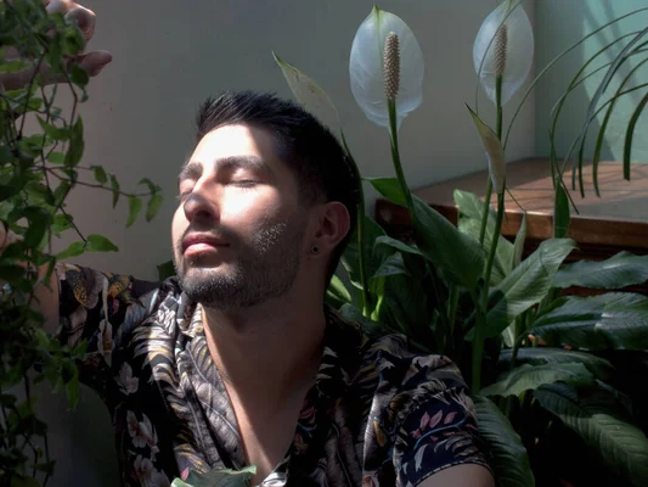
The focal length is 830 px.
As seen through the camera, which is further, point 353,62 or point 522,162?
point 522,162

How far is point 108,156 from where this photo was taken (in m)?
1.44

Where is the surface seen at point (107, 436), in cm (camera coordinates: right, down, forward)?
(-37, 33, 142)

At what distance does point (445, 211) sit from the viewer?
2339 mm

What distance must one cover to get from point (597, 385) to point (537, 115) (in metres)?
2.34

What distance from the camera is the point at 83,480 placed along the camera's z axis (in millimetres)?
1375

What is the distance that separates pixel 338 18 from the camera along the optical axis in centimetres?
215

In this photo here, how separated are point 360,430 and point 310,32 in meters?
1.23

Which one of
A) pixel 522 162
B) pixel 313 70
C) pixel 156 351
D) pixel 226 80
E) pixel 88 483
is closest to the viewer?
pixel 156 351

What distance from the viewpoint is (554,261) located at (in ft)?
4.62

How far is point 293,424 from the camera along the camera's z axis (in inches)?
44.7

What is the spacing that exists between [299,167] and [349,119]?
108 centimetres

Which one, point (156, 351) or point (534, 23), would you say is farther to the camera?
point (534, 23)

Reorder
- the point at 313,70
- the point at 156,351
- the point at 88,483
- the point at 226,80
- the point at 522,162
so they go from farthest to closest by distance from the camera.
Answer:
the point at 522,162, the point at 313,70, the point at 226,80, the point at 88,483, the point at 156,351

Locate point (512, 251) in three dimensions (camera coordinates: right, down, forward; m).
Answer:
(0.39, 0.02, 1.70)

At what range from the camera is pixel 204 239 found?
1.03 metres

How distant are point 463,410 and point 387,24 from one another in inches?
25.3

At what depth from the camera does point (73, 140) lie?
0.51 meters

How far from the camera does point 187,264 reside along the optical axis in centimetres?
103

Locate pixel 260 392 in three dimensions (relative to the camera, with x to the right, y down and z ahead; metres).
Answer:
(-0.09, 0.21, 1.15)

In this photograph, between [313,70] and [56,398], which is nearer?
[56,398]

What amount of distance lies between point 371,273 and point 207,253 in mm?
593

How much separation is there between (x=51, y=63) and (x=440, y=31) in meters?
2.34
